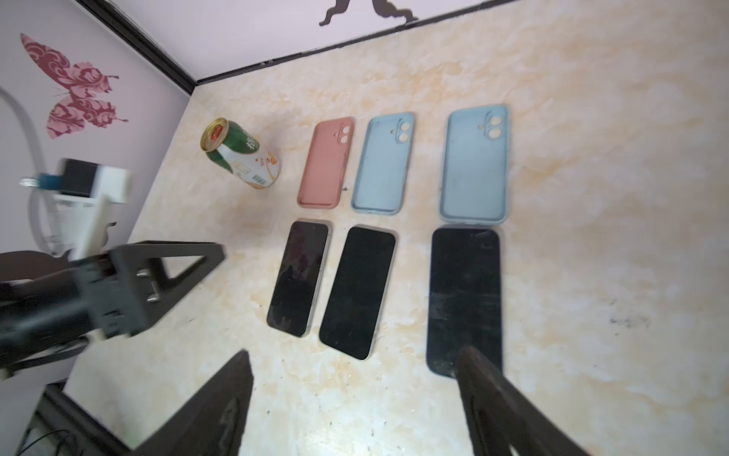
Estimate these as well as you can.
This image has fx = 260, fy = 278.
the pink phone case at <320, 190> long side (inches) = 6.1
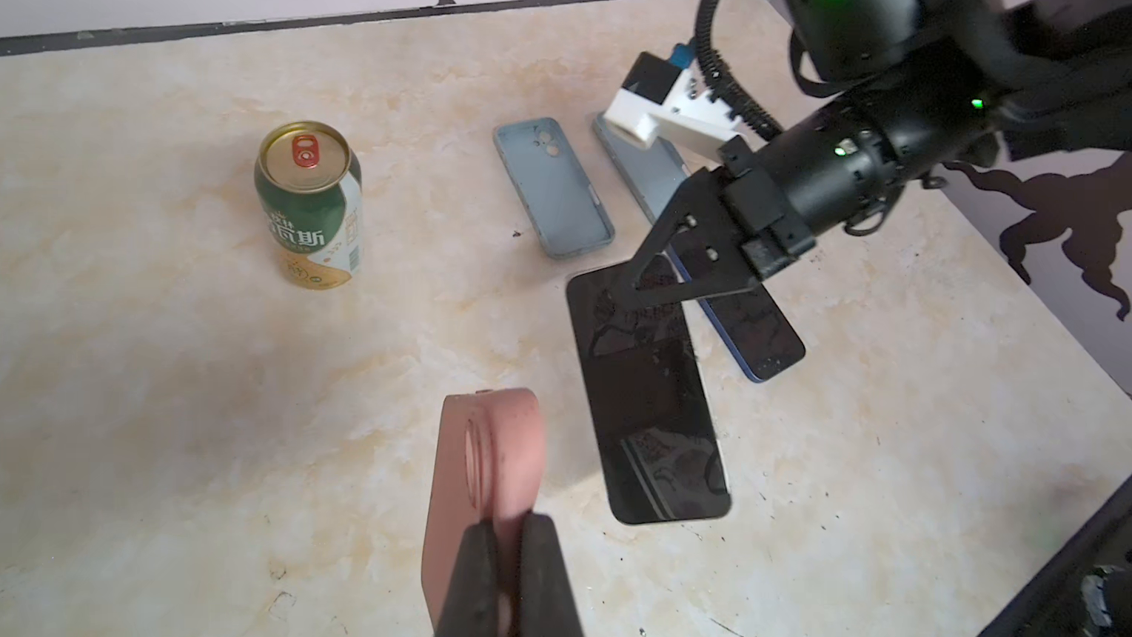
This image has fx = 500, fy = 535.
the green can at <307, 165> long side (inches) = 4.5
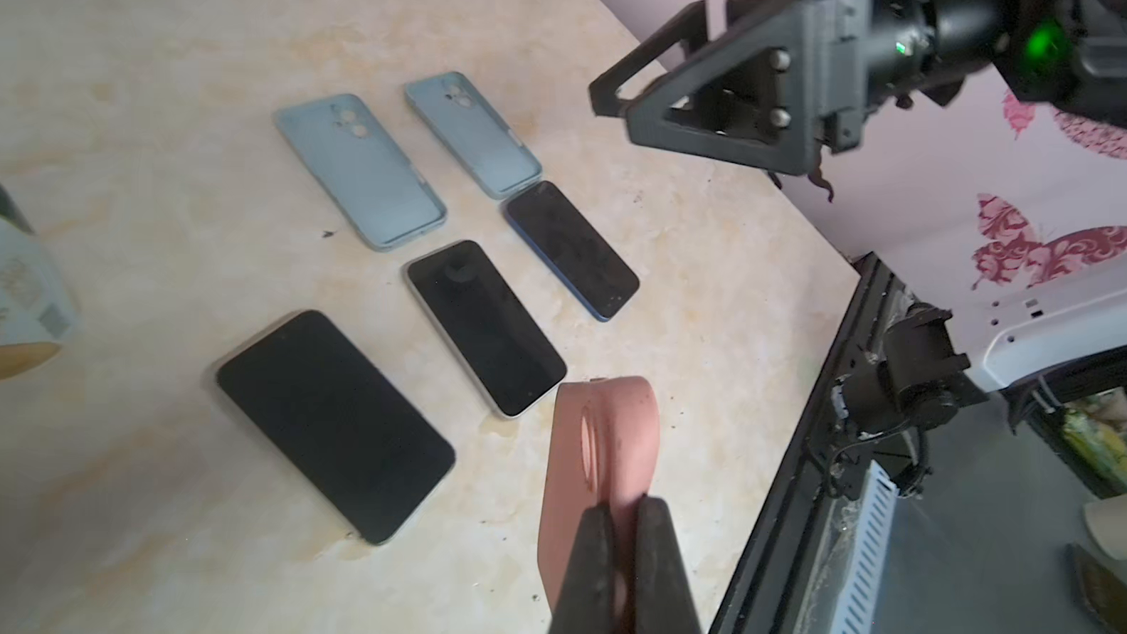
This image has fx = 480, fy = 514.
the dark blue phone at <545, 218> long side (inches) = 5.8
